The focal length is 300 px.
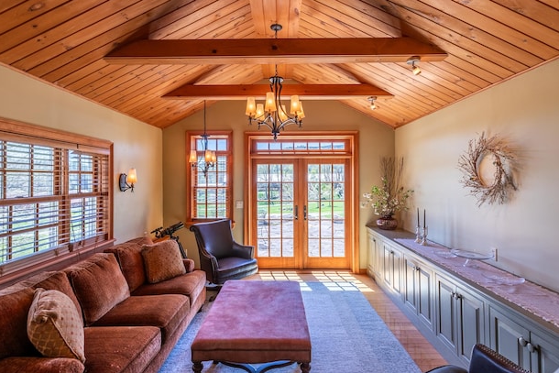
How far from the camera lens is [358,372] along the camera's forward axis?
8.17 feet

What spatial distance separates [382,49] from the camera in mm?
2687

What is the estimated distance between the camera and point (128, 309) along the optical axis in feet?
8.45

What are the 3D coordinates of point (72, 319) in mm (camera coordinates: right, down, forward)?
(-1318, 848, 1873)

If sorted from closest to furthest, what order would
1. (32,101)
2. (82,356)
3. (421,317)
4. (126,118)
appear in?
(82,356) < (32,101) < (421,317) < (126,118)

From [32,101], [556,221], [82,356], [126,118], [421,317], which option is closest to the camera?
[82,356]

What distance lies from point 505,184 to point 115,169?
13.9ft

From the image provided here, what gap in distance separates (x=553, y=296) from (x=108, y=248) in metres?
3.98

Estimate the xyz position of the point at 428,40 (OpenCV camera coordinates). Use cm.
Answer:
(131, -128, 265)

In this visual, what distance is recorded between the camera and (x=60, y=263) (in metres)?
2.81

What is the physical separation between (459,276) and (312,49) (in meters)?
2.31

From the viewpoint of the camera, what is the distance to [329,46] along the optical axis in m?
2.70

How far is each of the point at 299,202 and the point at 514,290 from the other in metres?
3.51

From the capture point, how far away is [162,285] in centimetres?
317

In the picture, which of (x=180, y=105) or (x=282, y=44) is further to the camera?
(x=180, y=105)

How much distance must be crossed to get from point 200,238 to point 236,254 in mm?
662

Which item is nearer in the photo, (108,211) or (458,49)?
(458,49)

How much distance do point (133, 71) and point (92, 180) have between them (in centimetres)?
132

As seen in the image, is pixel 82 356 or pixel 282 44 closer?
pixel 82 356

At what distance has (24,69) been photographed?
2.37 metres

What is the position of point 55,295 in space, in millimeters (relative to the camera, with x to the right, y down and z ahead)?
(-1478, 720, 1937)

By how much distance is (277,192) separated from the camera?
5351 millimetres

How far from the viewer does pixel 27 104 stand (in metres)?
2.44
